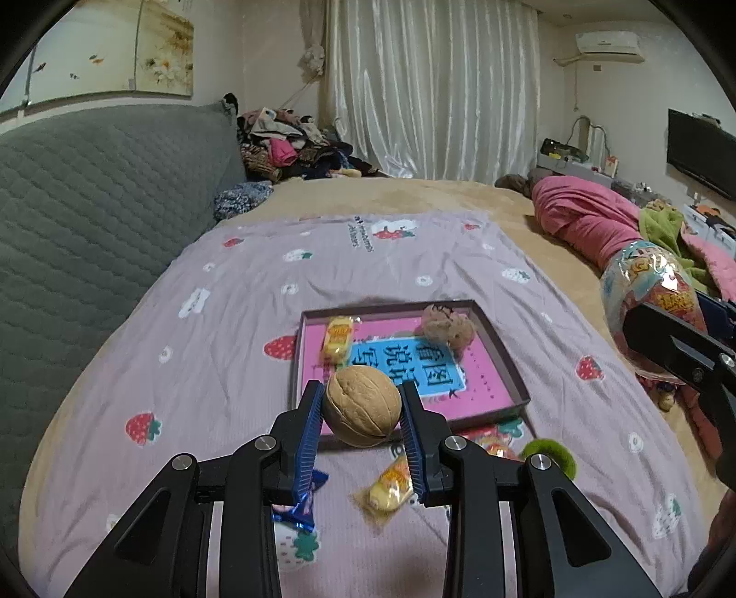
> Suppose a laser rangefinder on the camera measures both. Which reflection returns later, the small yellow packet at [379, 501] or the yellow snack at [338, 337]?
the yellow snack
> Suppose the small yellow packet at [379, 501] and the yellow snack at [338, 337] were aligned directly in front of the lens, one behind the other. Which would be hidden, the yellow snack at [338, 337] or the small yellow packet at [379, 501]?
the yellow snack
